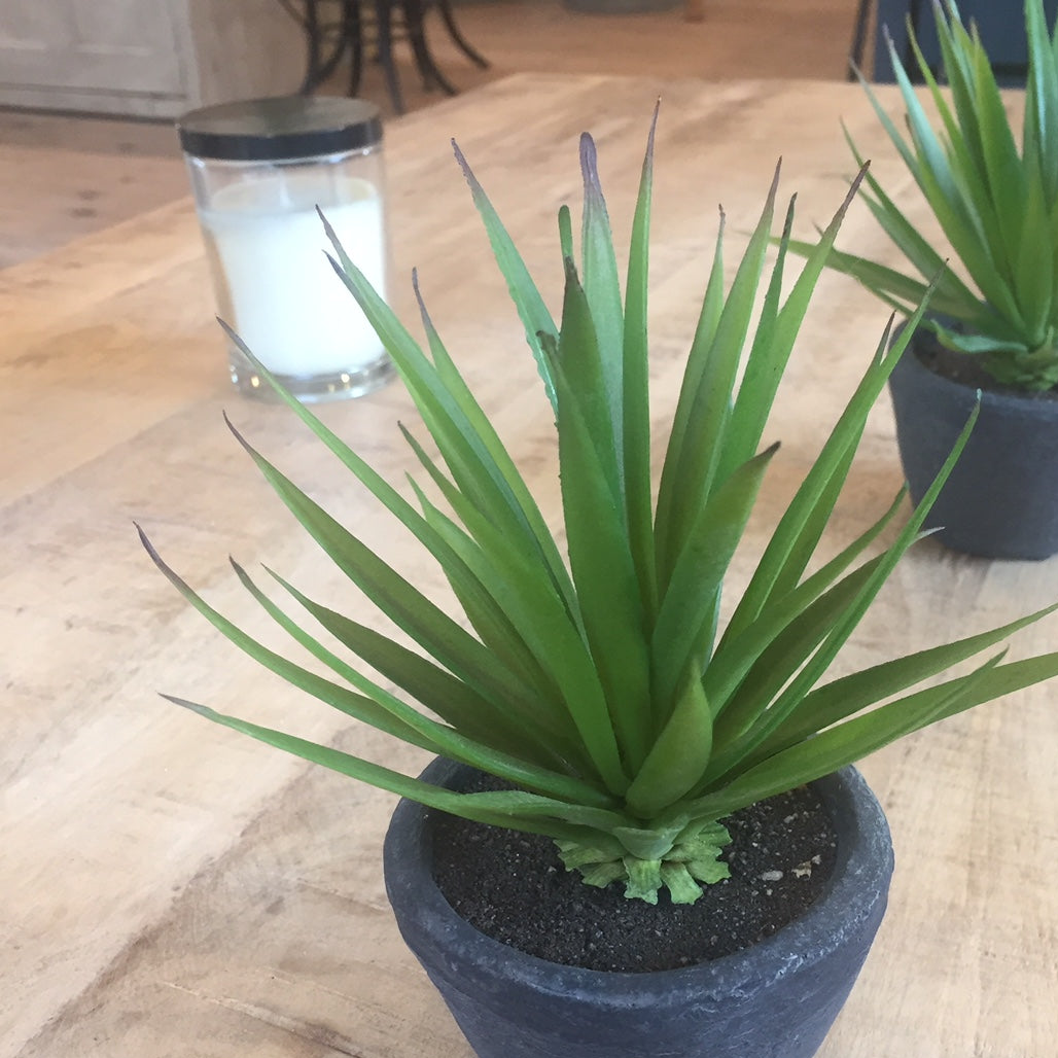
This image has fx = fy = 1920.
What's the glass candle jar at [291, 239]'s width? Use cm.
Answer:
7.3
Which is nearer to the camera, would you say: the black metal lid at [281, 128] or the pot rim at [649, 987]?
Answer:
pot rim
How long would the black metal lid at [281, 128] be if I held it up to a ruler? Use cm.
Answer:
8.0
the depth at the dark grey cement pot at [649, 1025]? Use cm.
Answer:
39.4
